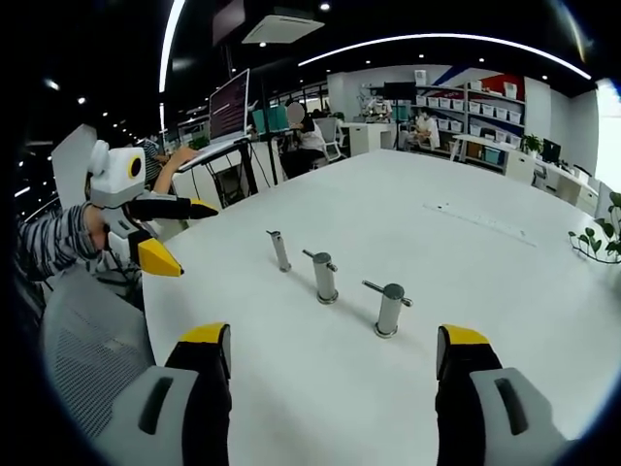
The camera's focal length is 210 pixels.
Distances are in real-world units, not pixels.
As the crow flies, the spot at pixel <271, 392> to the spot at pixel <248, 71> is 78.5 cm.
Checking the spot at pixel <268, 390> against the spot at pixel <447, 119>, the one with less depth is the spot at pixel <268, 390>.
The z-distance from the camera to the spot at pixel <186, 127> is 384.6 cm.
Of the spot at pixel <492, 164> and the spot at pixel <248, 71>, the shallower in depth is the spot at pixel <248, 71>.
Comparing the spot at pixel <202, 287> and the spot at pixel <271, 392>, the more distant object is the spot at pixel <202, 287>.
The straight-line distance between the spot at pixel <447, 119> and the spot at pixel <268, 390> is 537.6 cm.
